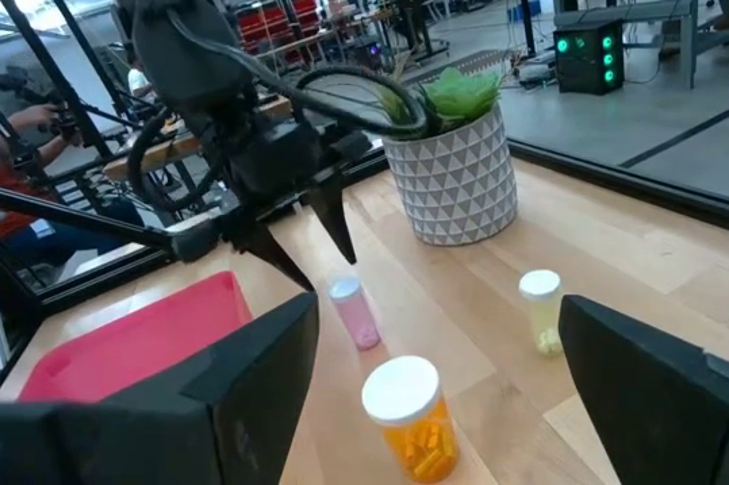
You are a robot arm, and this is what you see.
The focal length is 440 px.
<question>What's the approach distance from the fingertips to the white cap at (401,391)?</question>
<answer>0.102 m</answer>
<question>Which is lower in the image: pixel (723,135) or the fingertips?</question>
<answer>The fingertips</answer>
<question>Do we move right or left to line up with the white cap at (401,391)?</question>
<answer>Left</answer>
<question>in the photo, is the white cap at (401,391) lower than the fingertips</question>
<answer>Yes</answer>
